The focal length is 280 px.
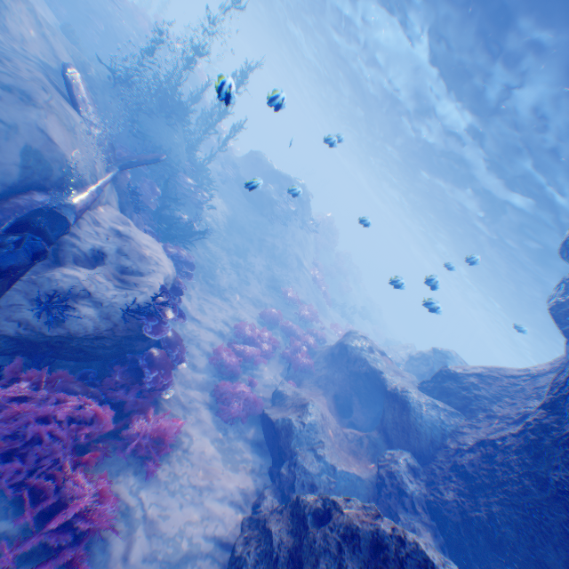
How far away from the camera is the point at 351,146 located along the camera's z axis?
40.6m

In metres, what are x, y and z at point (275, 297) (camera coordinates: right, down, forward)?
(-0.58, 0.81, 17.78)

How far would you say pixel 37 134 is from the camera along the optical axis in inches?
226

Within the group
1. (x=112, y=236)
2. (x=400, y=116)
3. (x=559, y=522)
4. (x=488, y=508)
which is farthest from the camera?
(x=400, y=116)

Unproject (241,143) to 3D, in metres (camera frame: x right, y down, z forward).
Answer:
(-8.20, -26.81, 54.12)

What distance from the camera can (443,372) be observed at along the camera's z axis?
9.77 m

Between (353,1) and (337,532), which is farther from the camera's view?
(353,1)

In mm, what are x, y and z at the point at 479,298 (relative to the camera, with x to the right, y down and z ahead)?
(26666, 1883, 38875)

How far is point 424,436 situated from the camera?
25.8ft

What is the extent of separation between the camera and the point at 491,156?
14289 millimetres

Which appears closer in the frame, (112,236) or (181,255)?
(112,236)

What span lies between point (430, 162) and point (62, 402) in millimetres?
24448

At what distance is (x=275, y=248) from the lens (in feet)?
66.0

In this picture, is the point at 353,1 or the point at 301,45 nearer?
the point at 353,1

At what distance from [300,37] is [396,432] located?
32.6 m

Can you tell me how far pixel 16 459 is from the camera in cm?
437

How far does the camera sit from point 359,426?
1119 centimetres

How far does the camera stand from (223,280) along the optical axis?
15.3 meters

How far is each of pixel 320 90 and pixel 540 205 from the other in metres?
28.7

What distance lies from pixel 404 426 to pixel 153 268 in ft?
27.7

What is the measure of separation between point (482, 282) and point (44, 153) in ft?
124

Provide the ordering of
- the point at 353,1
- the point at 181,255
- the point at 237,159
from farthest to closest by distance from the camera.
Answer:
the point at 237,159, the point at 353,1, the point at 181,255

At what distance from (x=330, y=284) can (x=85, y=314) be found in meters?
26.8
